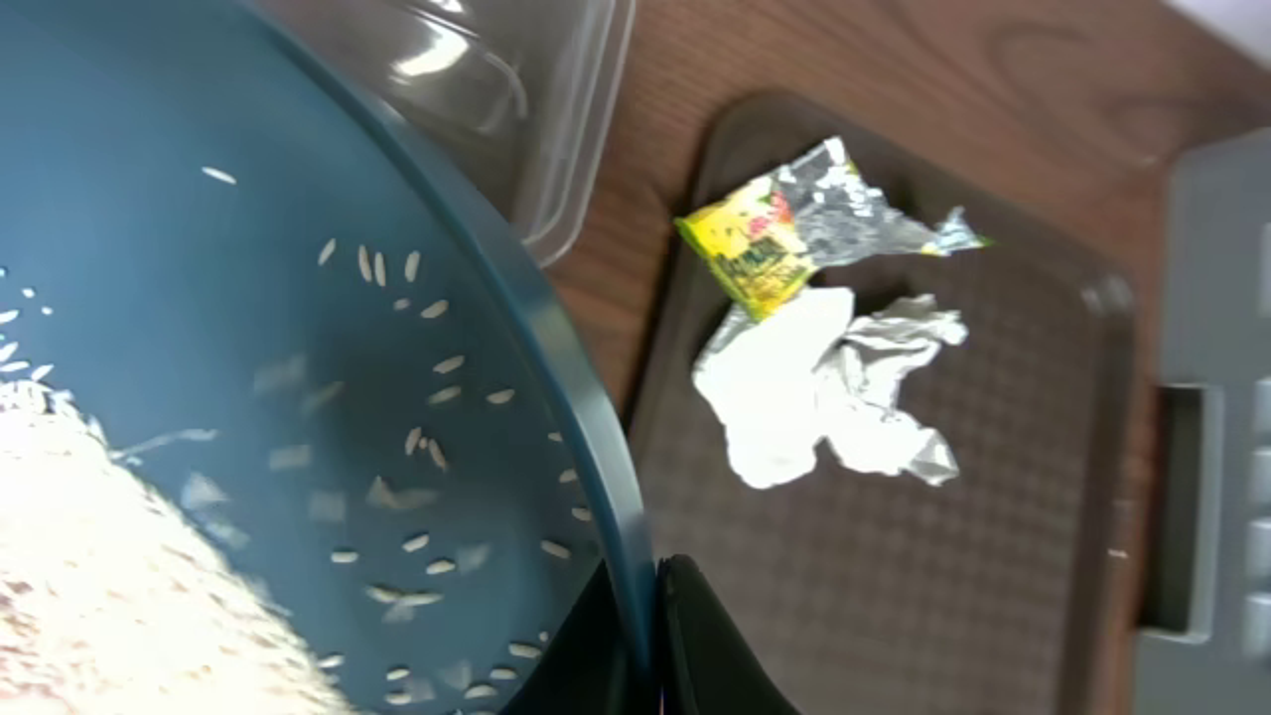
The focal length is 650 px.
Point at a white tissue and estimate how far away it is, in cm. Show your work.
Location: (801, 374)
Edge pixels: (828, 288), (832, 449)
Span in pixels = √((832 - 828)² + (449 - 288)²) = 161 px
True span ≈ 7.5 cm
Depth = focal length × true span / span in pixels = 650 × 7.5 / 161 = 30.3 cm
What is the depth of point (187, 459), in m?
0.145
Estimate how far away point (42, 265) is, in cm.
13.4
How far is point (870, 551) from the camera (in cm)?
32.5
